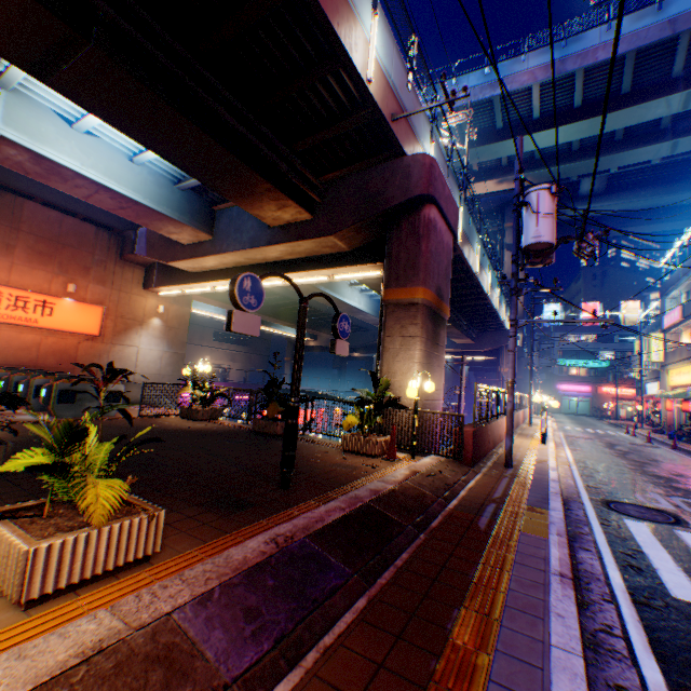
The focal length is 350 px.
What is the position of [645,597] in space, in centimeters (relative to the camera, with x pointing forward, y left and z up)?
(403, -349, -294)

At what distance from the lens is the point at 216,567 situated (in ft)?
10.1

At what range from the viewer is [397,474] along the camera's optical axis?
6.91 metres

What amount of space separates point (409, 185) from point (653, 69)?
26511mm

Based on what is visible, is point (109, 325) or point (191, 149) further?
point (109, 325)

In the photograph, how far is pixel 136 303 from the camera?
65.5 feet

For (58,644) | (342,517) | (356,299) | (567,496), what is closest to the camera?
(58,644)

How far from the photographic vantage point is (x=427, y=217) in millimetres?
10992

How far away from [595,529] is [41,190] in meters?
23.7

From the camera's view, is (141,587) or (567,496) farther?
(567,496)

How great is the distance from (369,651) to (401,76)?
13100 millimetres

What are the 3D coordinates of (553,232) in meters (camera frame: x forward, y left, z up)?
(9.29, -5.59, 3.03)

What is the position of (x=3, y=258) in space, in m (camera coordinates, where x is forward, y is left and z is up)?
(15.08, 14.91, 3.79)

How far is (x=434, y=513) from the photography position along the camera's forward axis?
18.2 ft

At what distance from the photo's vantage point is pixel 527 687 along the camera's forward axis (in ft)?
7.80

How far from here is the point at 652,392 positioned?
43.1 metres

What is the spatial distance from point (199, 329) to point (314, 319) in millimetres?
21496

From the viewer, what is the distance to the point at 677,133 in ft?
89.0

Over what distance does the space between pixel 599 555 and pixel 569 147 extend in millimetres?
36980

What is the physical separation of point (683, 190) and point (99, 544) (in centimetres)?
5256

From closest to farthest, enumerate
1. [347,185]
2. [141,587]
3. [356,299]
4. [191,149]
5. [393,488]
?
[141,587], [393,488], [191,149], [347,185], [356,299]

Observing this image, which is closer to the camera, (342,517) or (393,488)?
(342,517)

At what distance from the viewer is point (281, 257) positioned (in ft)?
48.0
